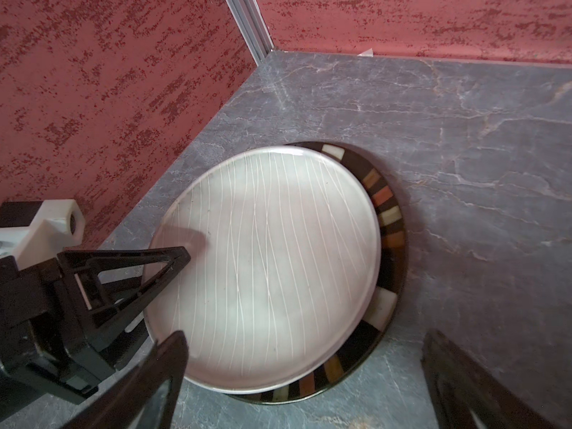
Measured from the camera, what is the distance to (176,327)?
203 millimetres

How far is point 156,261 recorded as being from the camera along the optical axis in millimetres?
199

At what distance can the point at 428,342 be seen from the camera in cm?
9.3

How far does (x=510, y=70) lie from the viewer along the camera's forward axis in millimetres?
235

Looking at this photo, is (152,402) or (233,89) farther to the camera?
(233,89)

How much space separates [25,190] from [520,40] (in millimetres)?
621

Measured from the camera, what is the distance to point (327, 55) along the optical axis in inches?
14.87

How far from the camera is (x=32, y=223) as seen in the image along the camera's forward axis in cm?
19.5

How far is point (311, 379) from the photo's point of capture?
162 mm

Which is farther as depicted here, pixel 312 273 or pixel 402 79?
pixel 402 79

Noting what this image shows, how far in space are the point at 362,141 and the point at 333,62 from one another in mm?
169

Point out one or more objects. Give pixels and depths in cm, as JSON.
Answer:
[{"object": "white ribbed plate", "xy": [266, 267], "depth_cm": 21.9}, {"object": "larger dark plate", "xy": [389, 226], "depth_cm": 18.9}]

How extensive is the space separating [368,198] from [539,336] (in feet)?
0.444

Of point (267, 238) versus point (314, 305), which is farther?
point (267, 238)

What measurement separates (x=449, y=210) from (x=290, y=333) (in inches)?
6.37

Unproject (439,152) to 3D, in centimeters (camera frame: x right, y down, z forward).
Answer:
(15.1, -5.7, 22.5)

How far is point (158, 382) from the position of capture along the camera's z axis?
8.3 centimetres

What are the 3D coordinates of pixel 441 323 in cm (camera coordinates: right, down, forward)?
(11.1, 7.2, 16.6)
